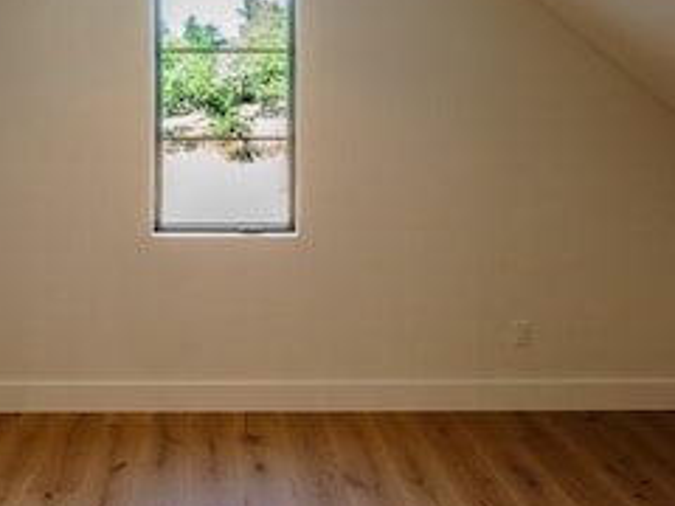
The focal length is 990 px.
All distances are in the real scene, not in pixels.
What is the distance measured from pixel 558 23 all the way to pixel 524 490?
6.66 ft

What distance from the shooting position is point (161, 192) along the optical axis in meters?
4.48

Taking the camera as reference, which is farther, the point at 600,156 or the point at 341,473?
the point at 600,156

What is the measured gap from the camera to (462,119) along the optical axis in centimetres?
447

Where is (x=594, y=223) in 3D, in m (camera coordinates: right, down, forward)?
(1.14, -0.14, 4.59)

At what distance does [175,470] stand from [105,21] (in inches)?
77.0

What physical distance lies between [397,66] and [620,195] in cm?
115

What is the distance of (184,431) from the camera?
13.7 ft

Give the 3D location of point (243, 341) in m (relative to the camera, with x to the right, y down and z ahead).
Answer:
(-0.43, 0.40, 4.47)

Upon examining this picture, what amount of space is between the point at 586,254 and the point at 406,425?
1.12 metres

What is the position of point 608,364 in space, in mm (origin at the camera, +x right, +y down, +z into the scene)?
(1206, 491, 4682)

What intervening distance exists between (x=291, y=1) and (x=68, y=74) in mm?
1052

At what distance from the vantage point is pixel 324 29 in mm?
4359

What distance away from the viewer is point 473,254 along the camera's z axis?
4539mm

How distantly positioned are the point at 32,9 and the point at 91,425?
1.84 meters

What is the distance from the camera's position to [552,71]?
14.7ft

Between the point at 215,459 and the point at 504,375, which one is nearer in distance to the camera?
the point at 215,459

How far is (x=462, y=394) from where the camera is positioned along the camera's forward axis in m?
4.60

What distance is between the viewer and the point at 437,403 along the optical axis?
181 inches

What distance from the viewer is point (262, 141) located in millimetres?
4516

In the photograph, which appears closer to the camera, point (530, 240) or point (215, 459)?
point (215, 459)
